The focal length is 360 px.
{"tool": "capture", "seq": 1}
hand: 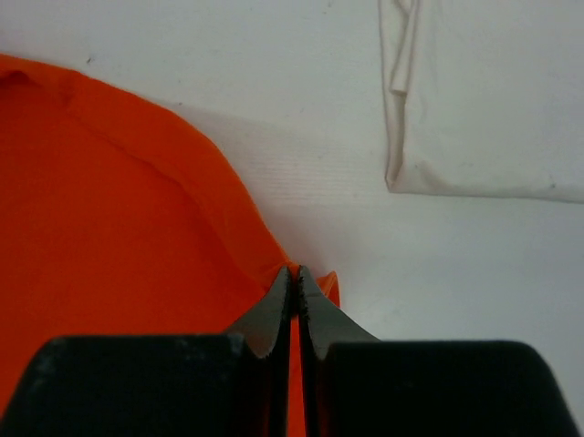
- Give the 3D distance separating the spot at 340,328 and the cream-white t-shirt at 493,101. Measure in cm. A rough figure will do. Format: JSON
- {"value_cm": 31}
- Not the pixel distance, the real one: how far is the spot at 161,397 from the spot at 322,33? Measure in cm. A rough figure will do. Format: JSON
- {"value_cm": 36}
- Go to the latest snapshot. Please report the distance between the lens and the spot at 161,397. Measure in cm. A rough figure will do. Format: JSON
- {"value_cm": 3}
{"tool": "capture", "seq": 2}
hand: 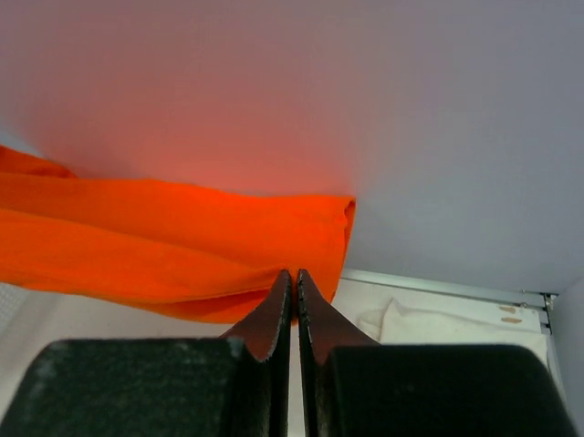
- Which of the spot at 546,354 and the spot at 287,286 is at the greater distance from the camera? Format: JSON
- {"value": "spot at 546,354"}
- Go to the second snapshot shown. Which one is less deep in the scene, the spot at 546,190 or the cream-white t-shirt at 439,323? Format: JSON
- {"value": "spot at 546,190"}
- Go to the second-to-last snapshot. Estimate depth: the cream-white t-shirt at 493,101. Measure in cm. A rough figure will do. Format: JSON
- {"value_cm": 31}
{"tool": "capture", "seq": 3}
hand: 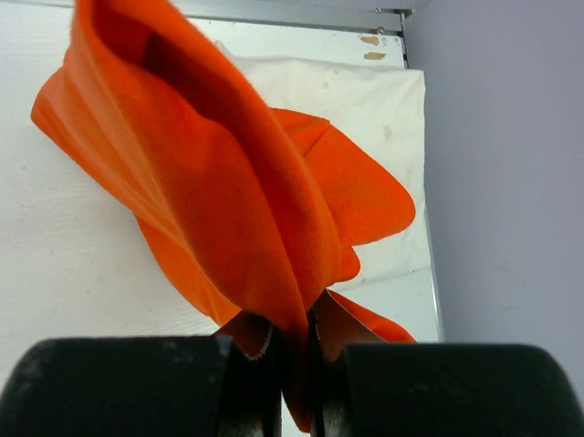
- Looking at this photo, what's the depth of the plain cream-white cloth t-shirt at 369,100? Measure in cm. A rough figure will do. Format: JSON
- {"value_cm": 39}
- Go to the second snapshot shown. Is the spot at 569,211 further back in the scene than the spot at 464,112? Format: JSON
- {"value": true}
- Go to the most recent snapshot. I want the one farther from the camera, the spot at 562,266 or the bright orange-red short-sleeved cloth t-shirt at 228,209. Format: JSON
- {"value": "spot at 562,266"}
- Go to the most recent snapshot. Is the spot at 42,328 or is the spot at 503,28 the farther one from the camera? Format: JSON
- {"value": "spot at 503,28"}
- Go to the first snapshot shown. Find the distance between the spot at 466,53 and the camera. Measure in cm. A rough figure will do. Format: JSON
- {"value_cm": 31}
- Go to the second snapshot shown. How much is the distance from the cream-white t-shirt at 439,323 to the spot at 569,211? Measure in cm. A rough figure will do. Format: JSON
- {"value_cm": 24}
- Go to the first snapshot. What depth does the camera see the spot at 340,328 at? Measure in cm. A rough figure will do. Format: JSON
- {"value_cm": 9}
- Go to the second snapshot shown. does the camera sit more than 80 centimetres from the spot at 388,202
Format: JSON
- {"value": false}
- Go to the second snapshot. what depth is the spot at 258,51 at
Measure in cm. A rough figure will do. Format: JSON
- {"value_cm": 36}
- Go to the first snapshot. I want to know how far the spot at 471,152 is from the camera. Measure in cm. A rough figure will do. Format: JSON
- {"value_cm": 31}
